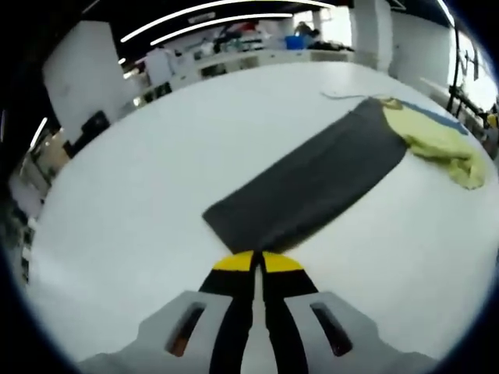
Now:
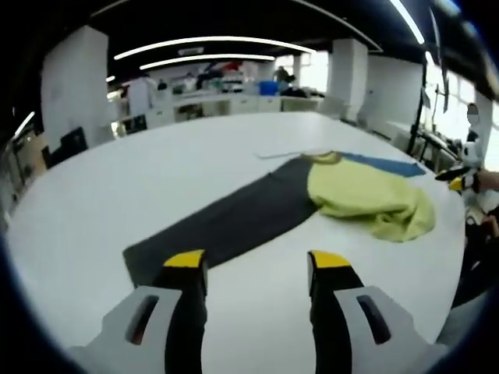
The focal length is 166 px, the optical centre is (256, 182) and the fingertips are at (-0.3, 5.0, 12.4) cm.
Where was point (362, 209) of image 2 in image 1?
[445, 151]
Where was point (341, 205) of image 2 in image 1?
[428, 145]
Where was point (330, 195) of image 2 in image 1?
[416, 135]
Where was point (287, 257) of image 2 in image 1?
[403, 194]
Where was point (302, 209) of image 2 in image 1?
[398, 147]
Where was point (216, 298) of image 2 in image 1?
[337, 250]
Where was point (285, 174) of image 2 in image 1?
[365, 114]
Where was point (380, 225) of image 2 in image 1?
[456, 170]
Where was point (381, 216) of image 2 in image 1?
[456, 161]
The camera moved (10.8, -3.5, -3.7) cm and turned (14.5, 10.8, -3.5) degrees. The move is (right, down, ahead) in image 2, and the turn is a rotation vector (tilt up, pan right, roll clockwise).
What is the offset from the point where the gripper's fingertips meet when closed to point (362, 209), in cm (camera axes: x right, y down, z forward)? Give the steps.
In image 1: (445, 151)
Lens distortion: too large to triangulate
Estimated depth ≈ 22.9 cm
Right of the camera ≈ 17.4 cm
Down from the camera ≈ 4.4 cm
Offset = (right, down, depth) - fingertips = (17.4, 4.4, 22.9) - (-0.3, 5.0, 12.4) = (17.7, -0.6, 10.5) cm
Is that point where the fingertips would close? no
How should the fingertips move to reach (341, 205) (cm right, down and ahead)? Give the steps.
In image 1: (428, 145)
Lens distortion: too large to triangulate
Estimated depth ≈ 24.3 cm
Right of the camera ≈ 13.9 cm
Down from the camera ≈ 3.7 cm
Offset = (right, down, depth) - fingertips = (13.9, 3.7, 24.3) - (-0.3, 5.0, 12.4) = (14.2, -1.3, 11.9) cm
Is that point where the fingertips would close? no
